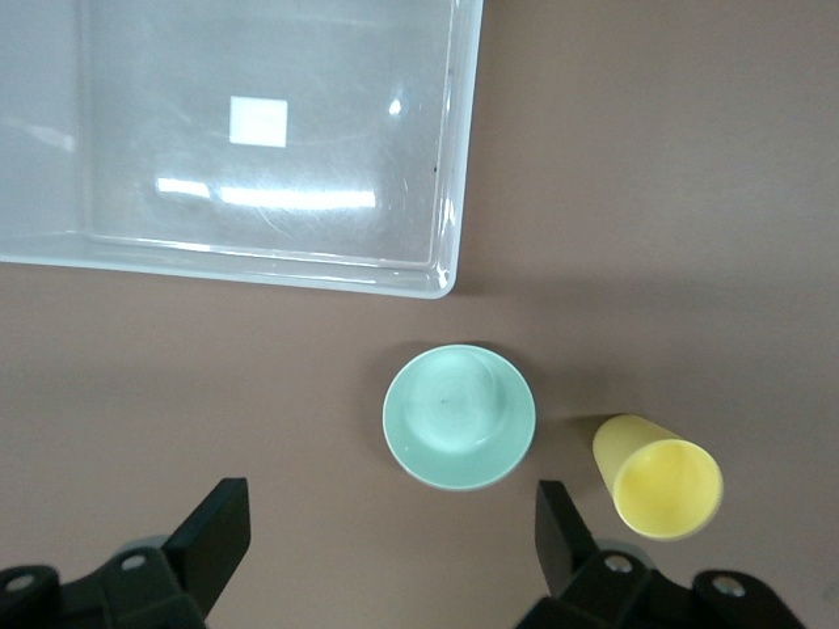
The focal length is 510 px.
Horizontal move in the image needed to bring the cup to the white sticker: left.
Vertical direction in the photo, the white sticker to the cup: down.
